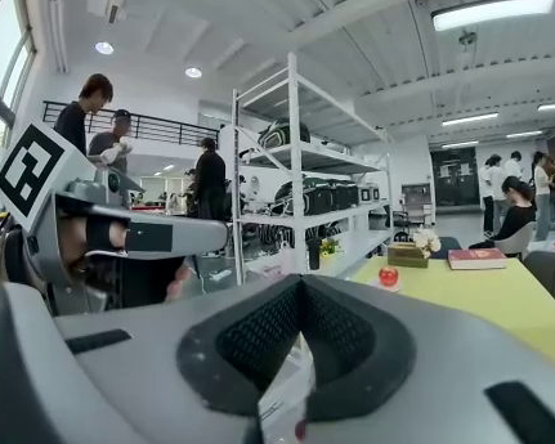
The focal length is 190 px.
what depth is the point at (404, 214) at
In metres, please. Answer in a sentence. Its depth is about 3.88 m.
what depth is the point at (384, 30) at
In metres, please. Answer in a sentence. Its depth is about 1.27 m.
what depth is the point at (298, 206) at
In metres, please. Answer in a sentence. Its depth is about 0.98 m.
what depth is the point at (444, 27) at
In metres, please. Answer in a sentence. Its depth is about 0.75 m.
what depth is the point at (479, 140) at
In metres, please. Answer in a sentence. Its depth is about 3.41 m.
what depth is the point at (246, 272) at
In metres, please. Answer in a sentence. Its depth is about 1.46 m.
